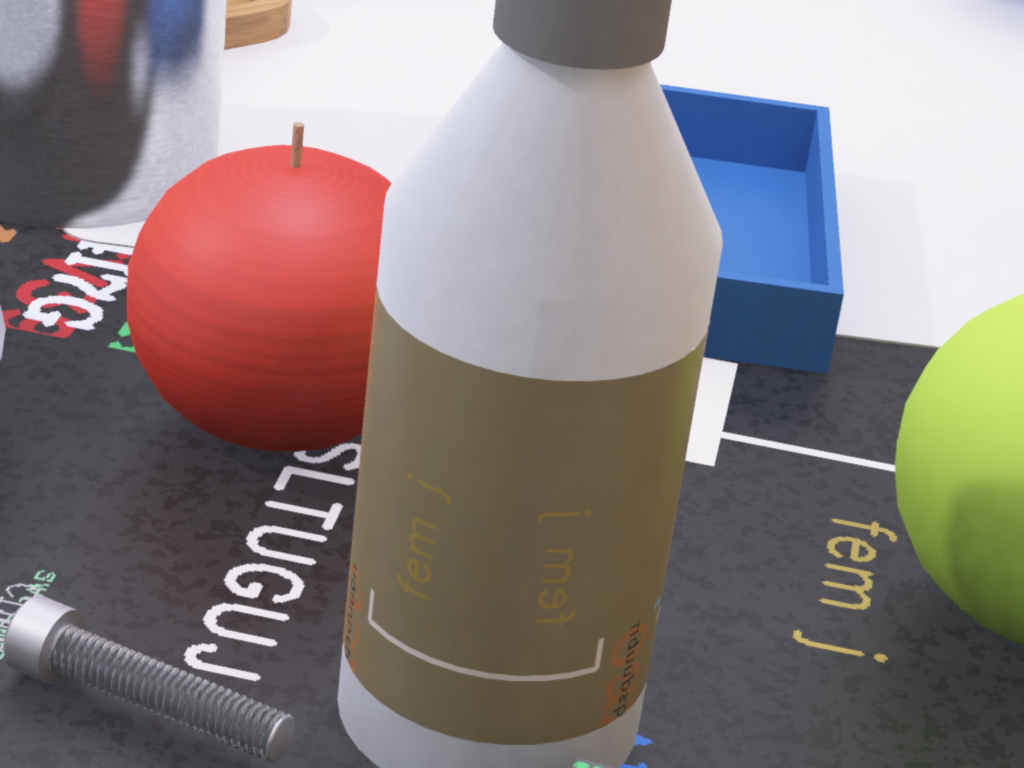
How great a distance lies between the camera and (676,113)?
28.29 inches

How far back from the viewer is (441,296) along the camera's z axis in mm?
416

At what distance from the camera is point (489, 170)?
411 mm

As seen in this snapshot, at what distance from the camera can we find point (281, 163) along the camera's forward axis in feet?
1.779

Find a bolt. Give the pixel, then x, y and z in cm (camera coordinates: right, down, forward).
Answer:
(139, 679), at (-7.2, 5.7, 46.8)

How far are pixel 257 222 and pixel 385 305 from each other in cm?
10.3

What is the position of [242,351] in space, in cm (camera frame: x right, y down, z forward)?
(-5.8, -0.7, 52.5)

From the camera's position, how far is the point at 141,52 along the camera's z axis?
2.065 ft

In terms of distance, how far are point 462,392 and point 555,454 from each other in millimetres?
20

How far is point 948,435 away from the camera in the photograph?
0.502 metres

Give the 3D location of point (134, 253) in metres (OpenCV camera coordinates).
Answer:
(-0.086, -0.030, 0.548)

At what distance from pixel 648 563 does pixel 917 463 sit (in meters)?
0.086

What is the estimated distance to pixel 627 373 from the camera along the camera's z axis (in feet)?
1.378

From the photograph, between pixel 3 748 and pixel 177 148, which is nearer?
pixel 3 748

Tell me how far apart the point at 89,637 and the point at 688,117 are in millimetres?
307

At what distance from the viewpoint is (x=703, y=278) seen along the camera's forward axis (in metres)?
0.423

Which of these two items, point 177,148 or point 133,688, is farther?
point 177,148

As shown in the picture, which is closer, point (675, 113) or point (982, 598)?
point (982, 598)
